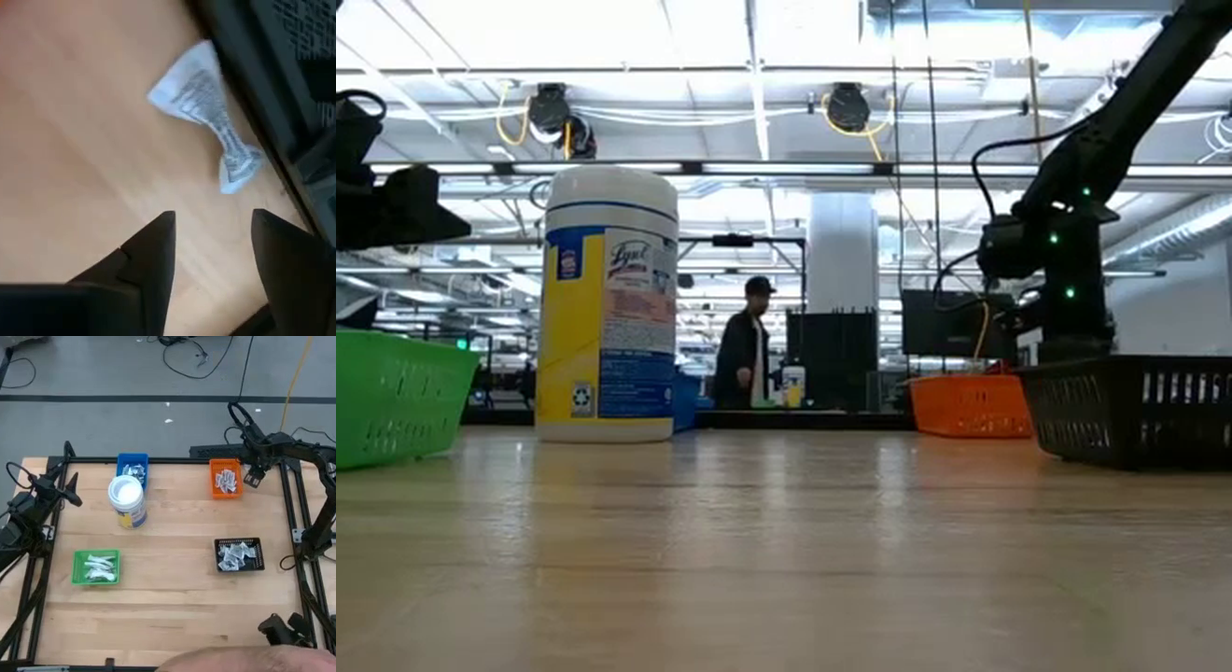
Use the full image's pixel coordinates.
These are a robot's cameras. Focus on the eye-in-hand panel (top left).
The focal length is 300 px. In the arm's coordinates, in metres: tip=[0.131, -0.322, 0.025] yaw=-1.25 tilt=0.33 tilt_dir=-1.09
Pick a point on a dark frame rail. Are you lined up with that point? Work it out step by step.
Dark frame rail: pixel (275, 84)
Spot straight below the gripper: (190, 197)
Error right in the picture ≈ 0.025 m
Error up in the picture ≈ 0.047 m
Picture right, in the arm's axes = (cos(yaw), sin(yaw)) = (cos(-1.25), sin(-1.25)) = (0.315, -0.949)
Picture up, in the arm's axes = (-sin(yaw), cos(yaw)) = (0.949, 0.315)
Move = error right * picture right + error up * picture up = 0.025 * (0.315, -0.949) + 0.047 * (0.949, 0.315) = (0.052, -0.009) m
Goal = tip + move = (0.131, -0.322) + (0.052, -0.009) = (0.183, -0.331) m
Length of the move = sqrt(0.052^2 + (-0.009)^2) = 0.053 m
Lined up (within 0.02 m)? 0.053 >= 0.02, so no
